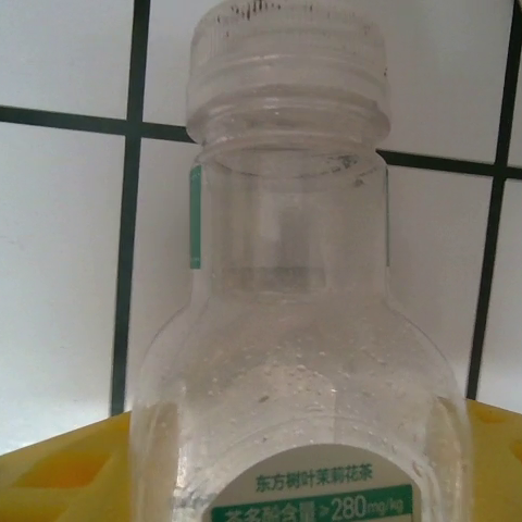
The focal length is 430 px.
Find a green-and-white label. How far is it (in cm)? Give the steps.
Position in the image: (327, 483)
Endpoints: (231, 483), (412, 483)
Span in the image = 412 - 231 = 181 px
Actual span ≈ 2.6 cm
Distance from the camera = focal length · actual span / span in the image = 430 · 2.6 / 181 = 6.2 cm
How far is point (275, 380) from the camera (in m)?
0.06
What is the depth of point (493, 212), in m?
0.12
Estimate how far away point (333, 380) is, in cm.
6.4
